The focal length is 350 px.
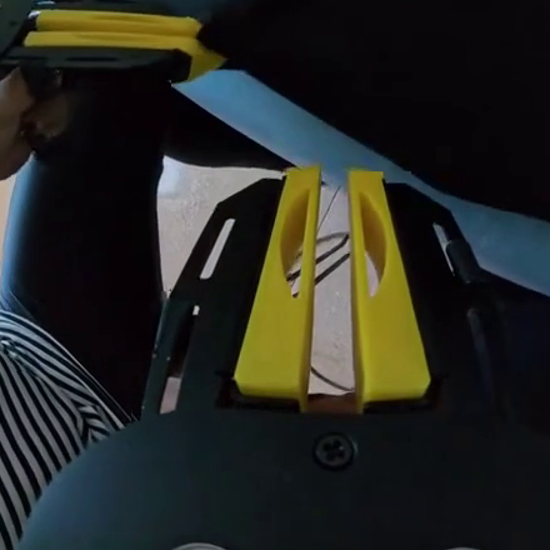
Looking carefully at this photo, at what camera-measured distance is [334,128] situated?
25.0cm

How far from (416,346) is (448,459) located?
1.00 inches

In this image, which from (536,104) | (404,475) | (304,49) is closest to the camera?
(404,475)

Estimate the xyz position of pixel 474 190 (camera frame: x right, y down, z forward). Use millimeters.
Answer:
(136, -53, 209)

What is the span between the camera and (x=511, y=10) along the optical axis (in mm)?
146

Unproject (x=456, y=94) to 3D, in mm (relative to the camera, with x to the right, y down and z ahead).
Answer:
(116, -113, 183)

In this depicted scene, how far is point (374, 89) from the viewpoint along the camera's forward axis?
0.210 meters

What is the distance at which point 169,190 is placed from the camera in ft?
4.218

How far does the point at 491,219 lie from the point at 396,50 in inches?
5.41

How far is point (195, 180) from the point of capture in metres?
1.201

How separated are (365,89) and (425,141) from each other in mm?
57

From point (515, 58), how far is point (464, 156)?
0.076m

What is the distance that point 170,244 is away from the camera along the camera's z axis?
1.319 metres

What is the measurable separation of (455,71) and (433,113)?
32mm

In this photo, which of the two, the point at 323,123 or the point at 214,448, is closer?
the point at 214,448

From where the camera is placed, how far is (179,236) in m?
1.295

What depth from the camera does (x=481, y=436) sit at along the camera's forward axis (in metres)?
0.049

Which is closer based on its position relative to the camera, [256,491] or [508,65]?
[256,491]

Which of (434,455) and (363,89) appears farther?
(363,89)

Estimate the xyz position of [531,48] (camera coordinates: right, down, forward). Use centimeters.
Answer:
(16.2, -13.7, 14.9)

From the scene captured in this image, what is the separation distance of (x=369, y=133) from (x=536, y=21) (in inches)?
5.71

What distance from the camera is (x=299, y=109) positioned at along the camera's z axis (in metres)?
0.257

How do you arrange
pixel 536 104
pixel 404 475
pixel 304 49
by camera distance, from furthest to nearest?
pixel 304 49 > pixel 536 104 > pixel 404 475
